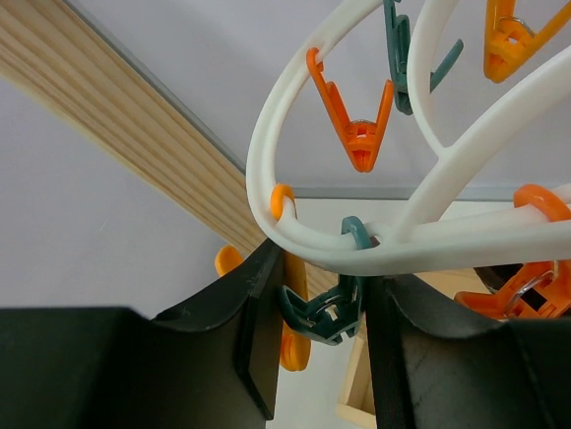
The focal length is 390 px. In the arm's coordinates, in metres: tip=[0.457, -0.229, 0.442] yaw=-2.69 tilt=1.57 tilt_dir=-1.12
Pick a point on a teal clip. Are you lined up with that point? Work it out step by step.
Teal clip: pixel (309, 318)
Spot straight below the gripper: (322, 242)
Gap right in the picture ≈ -0.002 m
Gap up in the picture ≈ -0.032 m
Picture right, in the arm's axes = (cos(yaw), sin(yaw)) = (cos(-2.69), sin(-2.69)) = (-0.900, -0.436)
Picture up, in the arm's axes = (-sin(yaw), cos(yaw)) = (0.436, -0.900)
Move = gap right × picture right + gap up × picture up = -0.002 × (-0.900, -0.436) + (-0.032) × (0.436, -0.900) = (-0.012, 0.030) m
Target = tip + move = (0.457, -0.229) + (-0.012, 0.030) = (0.445, -0.199) m
Distance to move = √((-0.012)² + 0.030²) = 0.032 m
Lined up (within 0.02 m)? 0.032 ≥ 0.02, so no
